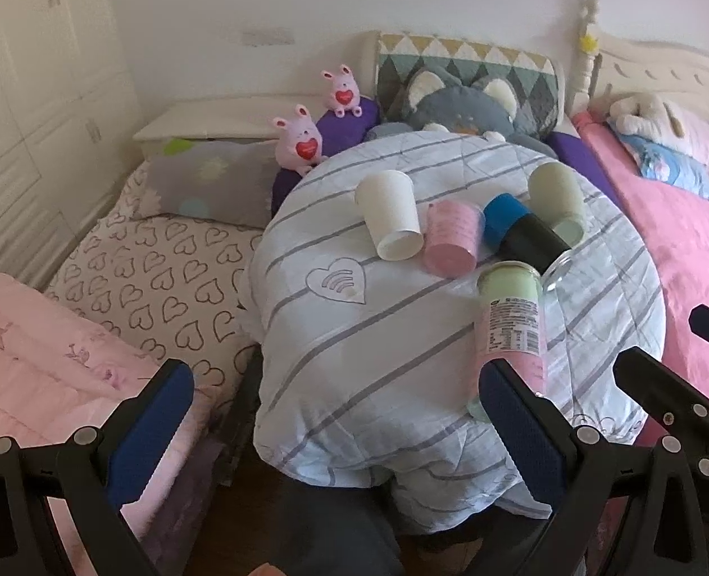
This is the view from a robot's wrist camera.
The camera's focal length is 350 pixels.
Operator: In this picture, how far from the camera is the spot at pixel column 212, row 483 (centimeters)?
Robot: 65.3 cm.
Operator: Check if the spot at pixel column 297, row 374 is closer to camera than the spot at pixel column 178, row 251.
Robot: Yes.
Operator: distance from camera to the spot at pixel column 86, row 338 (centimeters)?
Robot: 58.9 cm.
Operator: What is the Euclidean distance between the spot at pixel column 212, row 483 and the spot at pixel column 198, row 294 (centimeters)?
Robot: 50.7 cm.
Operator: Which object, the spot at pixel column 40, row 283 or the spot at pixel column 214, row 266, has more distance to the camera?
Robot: The spot at pixel column 40, row 283.
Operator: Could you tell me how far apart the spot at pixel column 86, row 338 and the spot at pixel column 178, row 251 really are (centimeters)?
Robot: 47.6 cm.
